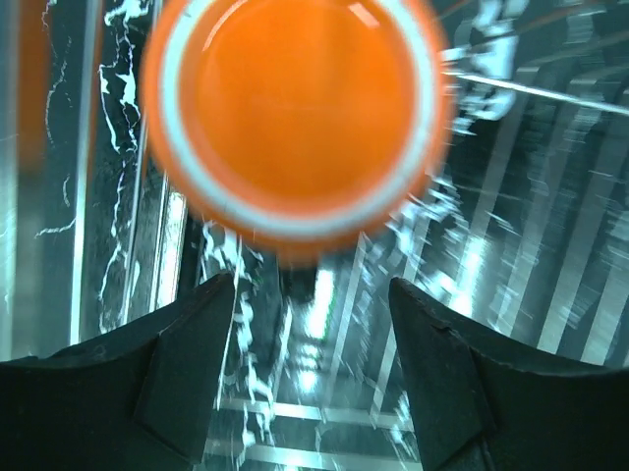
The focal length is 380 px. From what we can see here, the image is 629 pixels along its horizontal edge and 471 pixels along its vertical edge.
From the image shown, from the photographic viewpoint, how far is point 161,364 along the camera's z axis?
82 millimetres

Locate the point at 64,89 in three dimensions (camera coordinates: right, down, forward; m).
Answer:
(-0.131, -0.078, 0.197)

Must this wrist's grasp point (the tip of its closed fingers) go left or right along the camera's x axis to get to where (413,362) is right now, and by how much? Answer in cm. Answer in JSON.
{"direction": "right", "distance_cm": 3.2}

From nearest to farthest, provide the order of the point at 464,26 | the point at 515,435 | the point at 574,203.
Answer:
the point at 515,435
the point at 464,26
the point at 574,203

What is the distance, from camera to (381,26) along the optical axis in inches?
3.72

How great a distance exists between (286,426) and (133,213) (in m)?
0.161

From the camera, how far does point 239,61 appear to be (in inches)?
3.81

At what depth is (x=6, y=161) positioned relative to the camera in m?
0.202

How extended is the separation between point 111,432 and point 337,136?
3.20 inches

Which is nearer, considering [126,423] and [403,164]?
[126,423]

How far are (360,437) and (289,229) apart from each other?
0.661ft

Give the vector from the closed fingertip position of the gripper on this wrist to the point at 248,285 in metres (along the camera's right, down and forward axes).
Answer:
(-0.038, 0.008, 0.075)

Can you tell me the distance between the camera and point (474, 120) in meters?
0.215

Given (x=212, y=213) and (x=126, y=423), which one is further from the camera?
(x=212, y=213)

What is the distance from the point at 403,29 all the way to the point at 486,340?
0.253 feet

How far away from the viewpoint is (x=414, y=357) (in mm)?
116

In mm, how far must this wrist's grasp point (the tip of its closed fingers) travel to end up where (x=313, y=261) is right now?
76

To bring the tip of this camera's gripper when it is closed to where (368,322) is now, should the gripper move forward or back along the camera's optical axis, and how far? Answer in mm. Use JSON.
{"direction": "forward", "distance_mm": 85}

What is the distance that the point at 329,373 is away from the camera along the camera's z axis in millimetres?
239

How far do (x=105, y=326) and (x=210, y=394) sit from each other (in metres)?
0.135

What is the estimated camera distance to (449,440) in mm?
87

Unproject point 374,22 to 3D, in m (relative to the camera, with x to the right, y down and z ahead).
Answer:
(0.015, -0.054, 0.094)

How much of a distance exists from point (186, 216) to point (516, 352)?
0.181m

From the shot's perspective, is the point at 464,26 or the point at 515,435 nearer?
the point at 515,435

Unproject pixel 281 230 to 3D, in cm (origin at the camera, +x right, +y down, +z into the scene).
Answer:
(-0.9, -0.2, 10.3)

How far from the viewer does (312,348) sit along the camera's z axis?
235 mm

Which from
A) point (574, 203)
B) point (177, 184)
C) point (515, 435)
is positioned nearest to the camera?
point (515, 435)
